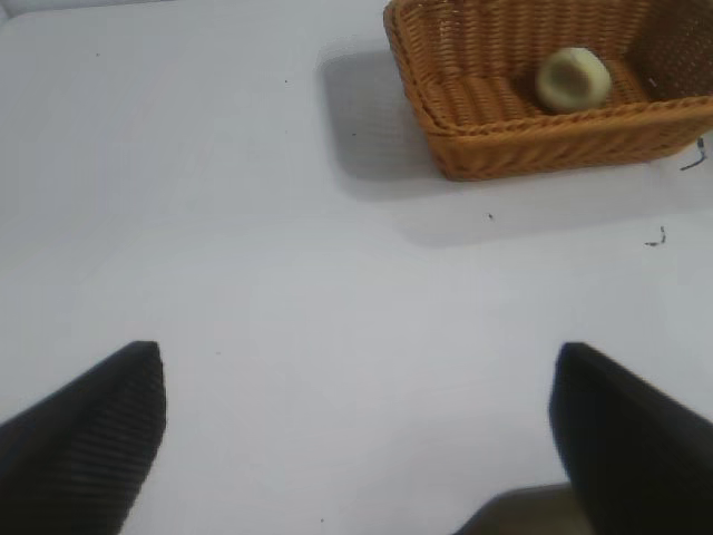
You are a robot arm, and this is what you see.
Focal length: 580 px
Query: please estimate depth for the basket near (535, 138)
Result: Looks like 38.0 centimeters.
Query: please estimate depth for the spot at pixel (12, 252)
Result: Looks like 41.5 centimeters.
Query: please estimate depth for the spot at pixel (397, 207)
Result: Looks like 43.3 centimeters.
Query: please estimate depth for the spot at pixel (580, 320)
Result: Looks like 37.6 centimeters.
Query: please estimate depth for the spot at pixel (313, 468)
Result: Looks like 32.2 centimeters.
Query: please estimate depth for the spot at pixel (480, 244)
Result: Looks like 41.2 centimeters.
